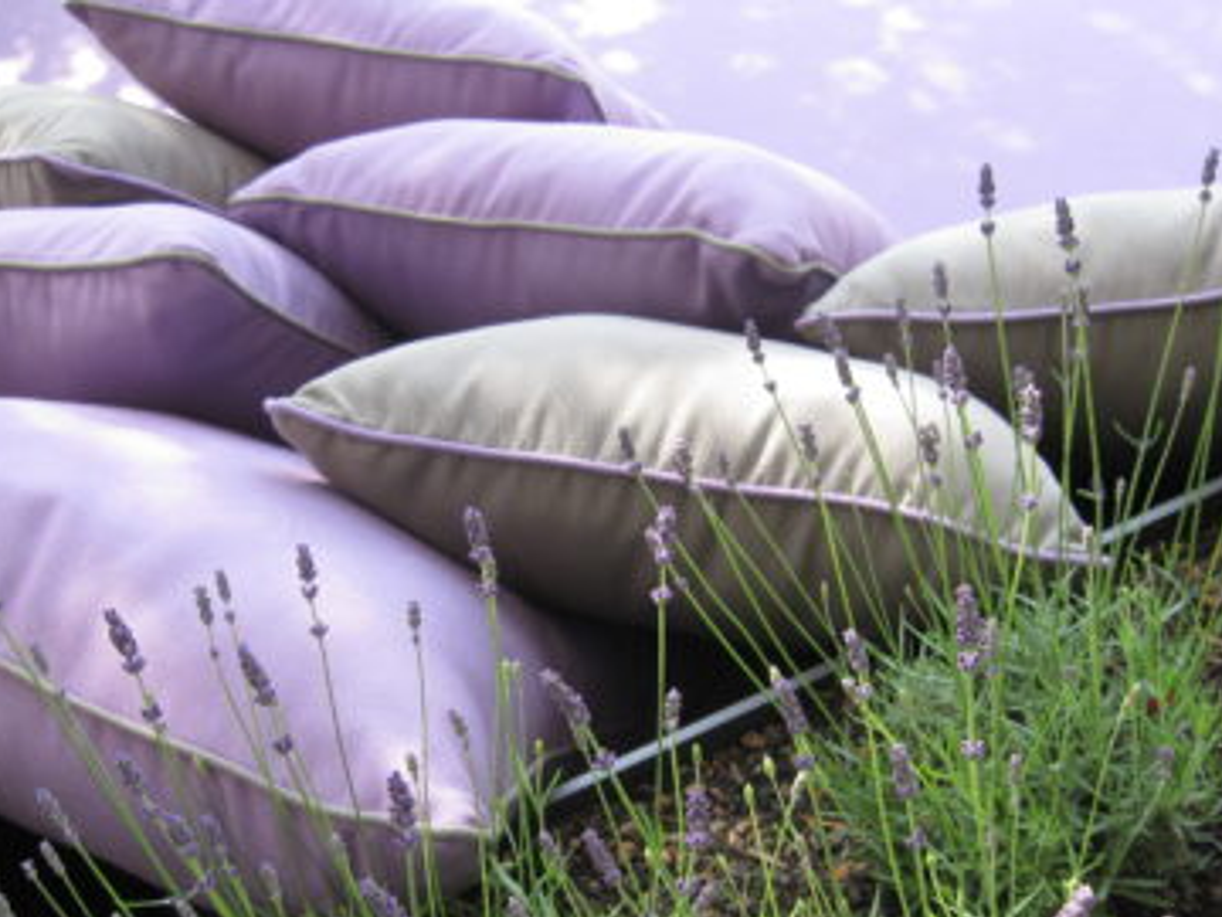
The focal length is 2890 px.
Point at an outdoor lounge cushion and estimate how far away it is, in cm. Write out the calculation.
Position in the image: (690, 453)
Edge pixels: (269, 405), (1077, 521)
Span in pixels = √((1077 − 269)² + (521 − 405)²) = 816 px
Physical span ≈ 47.9 cm
Depth = focal length × physical span ÷ span in pixels = 2890 × 47.9 ÷ 816 = 169.6 cm
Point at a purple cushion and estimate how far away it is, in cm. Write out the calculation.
Position in the image: (561, 222)
Edge pixels: (229, 208), (887, 236)
Span in pixels = √((887 − 229)² + (236 − 208)²) = 659 px
Physical span ≈ 44.1 cm
Depth = focal length × physical span ÷ span in pixels = 2890 × 44.1 ÷ 659 = 193.4 cm
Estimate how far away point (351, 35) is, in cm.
223.6
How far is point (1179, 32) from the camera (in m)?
2.33
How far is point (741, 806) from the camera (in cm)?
164.0
